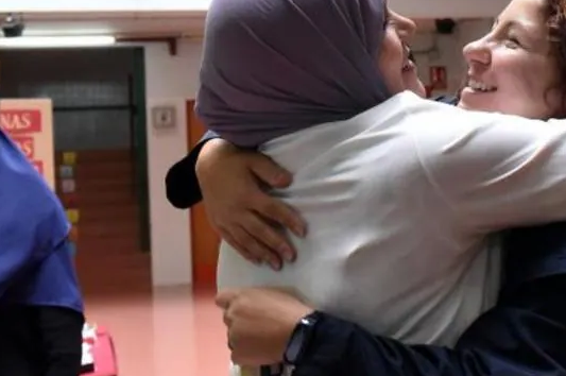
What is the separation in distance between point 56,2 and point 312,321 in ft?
22.5

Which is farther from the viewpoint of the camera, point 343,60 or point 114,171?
point 114,171

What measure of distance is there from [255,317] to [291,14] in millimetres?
320

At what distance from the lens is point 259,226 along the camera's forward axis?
41.0 inches

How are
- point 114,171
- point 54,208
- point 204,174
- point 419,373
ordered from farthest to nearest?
point 114,171
point 54,208
point 204,174
point 419,373

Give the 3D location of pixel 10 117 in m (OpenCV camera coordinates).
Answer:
(-1.50, -0.39, 5.13)

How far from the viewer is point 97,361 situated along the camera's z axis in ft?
14.3

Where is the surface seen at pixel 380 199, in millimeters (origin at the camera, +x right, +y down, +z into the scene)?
(99, 11, 937)

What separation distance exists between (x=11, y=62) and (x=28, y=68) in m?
0.49

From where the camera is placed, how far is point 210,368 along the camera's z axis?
5.72 meters

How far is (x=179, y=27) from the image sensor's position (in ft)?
28.6

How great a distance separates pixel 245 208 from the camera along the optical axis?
1.04 m

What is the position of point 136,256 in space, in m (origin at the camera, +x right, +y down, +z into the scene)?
(-1.55, 0.72, 9.83)

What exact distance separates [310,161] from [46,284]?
142cm

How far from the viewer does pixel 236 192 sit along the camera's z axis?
1059mm

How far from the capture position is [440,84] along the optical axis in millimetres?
9170

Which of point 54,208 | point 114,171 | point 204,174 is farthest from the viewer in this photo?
point 114,171

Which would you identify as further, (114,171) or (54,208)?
(114,171)

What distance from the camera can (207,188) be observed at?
1148 millimetres

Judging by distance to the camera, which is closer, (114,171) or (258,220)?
(258,220)

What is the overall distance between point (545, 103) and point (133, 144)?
10.1 m

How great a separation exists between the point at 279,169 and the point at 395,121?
155 millimetres

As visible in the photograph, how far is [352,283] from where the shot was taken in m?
0.97
